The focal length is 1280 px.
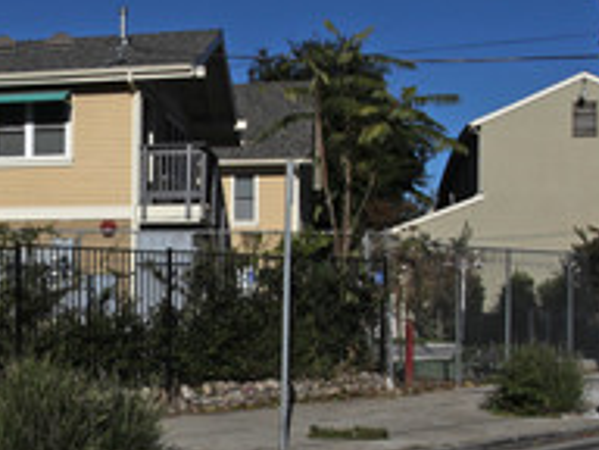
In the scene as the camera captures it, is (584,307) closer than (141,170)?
No

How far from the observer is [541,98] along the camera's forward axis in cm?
4046

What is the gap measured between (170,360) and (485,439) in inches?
155

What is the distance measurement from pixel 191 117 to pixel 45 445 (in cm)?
1831

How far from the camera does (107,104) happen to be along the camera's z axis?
69.9 feet

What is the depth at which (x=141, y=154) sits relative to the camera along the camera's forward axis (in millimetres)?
21618

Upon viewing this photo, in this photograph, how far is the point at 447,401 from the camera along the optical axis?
1961 centimetres

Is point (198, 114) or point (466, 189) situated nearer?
point (198, 114)

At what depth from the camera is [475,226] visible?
40.2 meters

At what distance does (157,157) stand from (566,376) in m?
8.10

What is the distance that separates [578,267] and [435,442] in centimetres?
1283

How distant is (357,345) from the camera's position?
20.4 metres

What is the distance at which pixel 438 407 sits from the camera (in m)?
18.7

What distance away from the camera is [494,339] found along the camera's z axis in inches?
1008

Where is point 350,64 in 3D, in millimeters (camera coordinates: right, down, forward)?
(921, -3016, 24586)

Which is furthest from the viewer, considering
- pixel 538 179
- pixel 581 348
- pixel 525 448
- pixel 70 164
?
pixel 538 179

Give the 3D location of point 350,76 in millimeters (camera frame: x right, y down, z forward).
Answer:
(911, -2755, 24354)

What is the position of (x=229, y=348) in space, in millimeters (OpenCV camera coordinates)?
(-973, 1686, 17737)

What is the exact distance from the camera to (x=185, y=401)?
16748 mm

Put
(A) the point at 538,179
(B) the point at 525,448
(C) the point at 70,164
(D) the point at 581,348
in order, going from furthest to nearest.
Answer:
(A) the point at 538,179 → (D) the point at 581,348 → (C) the point at 70,164 → (B) the point at 525,448

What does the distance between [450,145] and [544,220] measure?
54.2 feet

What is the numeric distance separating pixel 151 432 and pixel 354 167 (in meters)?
14.4

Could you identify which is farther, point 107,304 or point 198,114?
point 198,114
